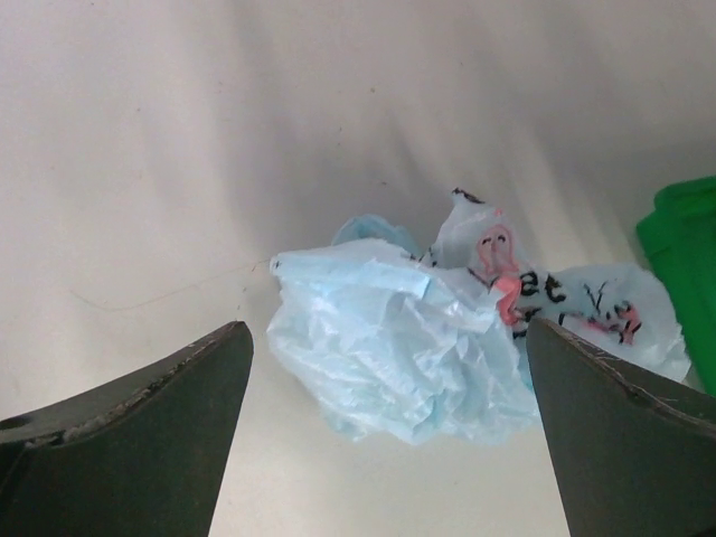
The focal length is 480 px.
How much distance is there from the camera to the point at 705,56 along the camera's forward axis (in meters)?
0.545

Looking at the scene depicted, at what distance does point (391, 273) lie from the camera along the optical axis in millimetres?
244

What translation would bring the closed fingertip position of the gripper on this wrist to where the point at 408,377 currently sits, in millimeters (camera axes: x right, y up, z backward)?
(20, -42, -120)

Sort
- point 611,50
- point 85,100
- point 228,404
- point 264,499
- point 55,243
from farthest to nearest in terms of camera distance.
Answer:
point 611,50
point 85,100
point 55,243
point 264,499
point 228,404

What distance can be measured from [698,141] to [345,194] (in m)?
0.401

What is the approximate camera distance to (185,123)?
444 mm

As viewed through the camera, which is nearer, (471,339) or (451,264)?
(471,339)

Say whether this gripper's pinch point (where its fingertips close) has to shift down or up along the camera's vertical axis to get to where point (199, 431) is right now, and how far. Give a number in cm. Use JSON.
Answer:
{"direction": "down", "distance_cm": 1.8}

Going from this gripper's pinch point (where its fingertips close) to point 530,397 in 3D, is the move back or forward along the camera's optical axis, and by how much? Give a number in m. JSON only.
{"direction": "forward", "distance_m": 0.129}

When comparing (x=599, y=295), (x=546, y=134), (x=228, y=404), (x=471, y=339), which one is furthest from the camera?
(x=546, y=134)

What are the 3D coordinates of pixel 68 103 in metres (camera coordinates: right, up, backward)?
(-0.252, 0.144, -0.438)

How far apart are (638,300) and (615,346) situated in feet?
0.125

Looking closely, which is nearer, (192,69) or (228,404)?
(228,404)

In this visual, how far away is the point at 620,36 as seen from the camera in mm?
538

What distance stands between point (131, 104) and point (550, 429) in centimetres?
44.9

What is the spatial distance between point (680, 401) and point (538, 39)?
543mm

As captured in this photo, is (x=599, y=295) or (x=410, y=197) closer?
(x=599, y=295)

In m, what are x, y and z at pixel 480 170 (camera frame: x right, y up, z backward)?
(0.120, 0.095, -0.461)

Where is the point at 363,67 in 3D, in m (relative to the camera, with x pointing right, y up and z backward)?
(0.006, 0.202, -0.484)

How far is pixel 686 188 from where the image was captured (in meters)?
0.407

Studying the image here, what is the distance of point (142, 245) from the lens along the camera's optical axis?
15.92 inches

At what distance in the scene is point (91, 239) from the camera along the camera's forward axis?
40.2 cm

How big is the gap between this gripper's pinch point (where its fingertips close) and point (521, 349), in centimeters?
16.2

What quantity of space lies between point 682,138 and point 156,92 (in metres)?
0.544

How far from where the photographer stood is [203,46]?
0.471 metres

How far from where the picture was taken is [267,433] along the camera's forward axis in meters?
0.369

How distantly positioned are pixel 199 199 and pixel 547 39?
41.3 cm
